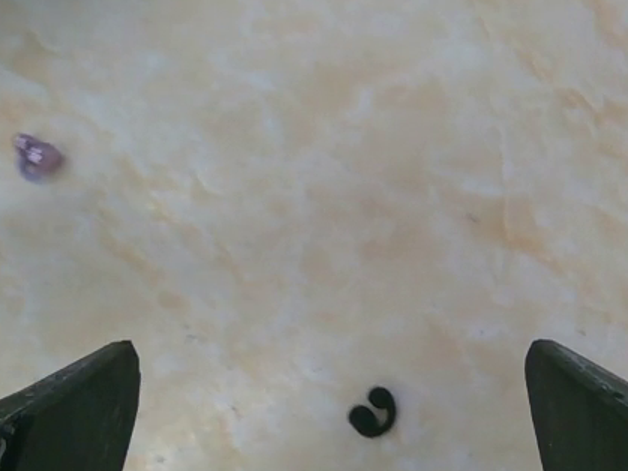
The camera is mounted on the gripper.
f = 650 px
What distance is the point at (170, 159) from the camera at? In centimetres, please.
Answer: Roughly 39.8 centimetres
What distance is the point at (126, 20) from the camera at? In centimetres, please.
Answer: Roughly 42.8 centimetres
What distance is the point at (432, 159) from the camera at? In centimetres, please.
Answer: Roughly 38.3 centimetres
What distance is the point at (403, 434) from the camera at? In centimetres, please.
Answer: Roughly 34.0 centimetres
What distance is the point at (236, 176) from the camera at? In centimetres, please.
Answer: Roughly 39.1 centimetres
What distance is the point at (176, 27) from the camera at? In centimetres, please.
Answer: Roughly 42.3 centimetres
